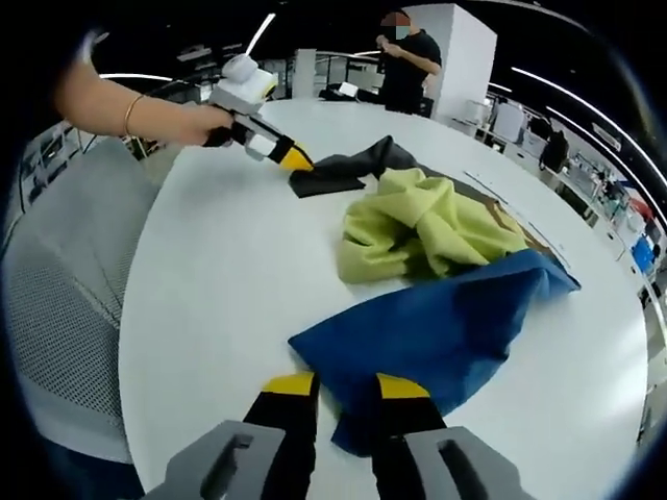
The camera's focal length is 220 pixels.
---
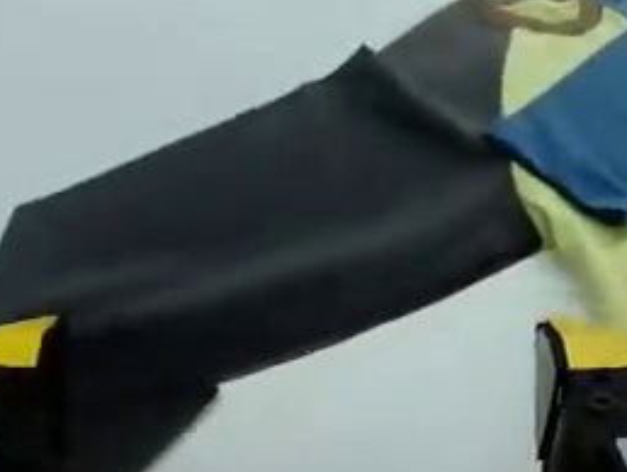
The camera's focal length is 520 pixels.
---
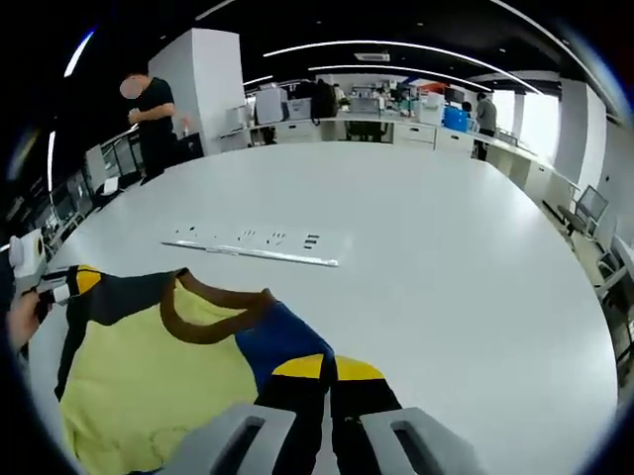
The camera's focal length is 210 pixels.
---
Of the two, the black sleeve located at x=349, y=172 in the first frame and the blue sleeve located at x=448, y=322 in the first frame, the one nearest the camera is the blue sleeve.
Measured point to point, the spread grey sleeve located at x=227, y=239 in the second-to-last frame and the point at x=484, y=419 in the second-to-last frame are 12 centimeters apart.
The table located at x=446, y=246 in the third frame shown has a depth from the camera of 21 centimeters.
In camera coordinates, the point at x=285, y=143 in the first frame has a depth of 25 centimeters.
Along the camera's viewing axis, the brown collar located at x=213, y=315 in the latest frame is 16 centimeters out.
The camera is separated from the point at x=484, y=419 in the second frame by 17 centimeters.
